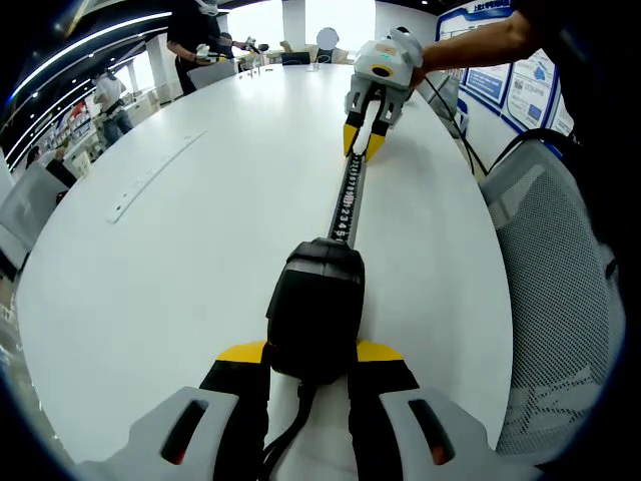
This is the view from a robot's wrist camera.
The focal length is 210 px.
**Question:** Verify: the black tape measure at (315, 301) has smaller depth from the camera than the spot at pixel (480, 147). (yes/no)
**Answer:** Yes

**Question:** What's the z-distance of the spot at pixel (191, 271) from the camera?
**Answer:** 19.1 centimeters

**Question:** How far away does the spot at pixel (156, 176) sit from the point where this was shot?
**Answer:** 29.8 centimeters

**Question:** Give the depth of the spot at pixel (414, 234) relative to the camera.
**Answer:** 22.2 centimeters

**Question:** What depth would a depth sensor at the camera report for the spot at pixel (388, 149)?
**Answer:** 33.3 centimeters

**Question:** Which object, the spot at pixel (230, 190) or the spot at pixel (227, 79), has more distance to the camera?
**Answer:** The spot at pixel (227, 79)

